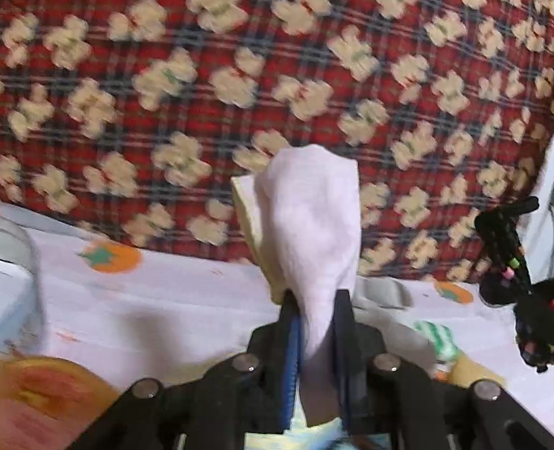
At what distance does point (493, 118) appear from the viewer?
1.640 feet

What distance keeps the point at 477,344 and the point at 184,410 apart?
472 millimetres

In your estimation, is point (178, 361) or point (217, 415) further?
point (178, 361)

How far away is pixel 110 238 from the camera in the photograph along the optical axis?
45.0 cm

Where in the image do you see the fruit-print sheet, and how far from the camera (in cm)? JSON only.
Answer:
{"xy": [176, 301], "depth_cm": 37.2}

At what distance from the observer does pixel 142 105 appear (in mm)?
374

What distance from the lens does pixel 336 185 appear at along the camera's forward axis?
0.13 metres

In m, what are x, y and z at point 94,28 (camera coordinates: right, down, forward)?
(-0.247, -0.249, 0.319)

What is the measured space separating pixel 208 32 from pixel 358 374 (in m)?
0.41

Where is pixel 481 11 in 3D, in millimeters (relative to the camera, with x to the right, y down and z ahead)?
(348, -380, 398)

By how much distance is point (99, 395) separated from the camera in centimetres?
15.7

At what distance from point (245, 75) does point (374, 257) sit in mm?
373

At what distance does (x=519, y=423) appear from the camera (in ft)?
0.15

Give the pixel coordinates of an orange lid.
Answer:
(38, 413)

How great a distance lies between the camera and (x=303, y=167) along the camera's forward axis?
0.440 ft

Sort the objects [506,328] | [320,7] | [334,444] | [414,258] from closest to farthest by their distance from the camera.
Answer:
[334,444] < [320,7] < [506,328] < [414,258]

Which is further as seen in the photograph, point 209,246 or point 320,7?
point 209,246

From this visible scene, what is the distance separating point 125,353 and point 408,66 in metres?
0.51

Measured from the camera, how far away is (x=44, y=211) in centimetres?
40.6

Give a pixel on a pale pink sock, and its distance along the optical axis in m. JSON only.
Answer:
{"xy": [317, 227], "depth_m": 0.122}
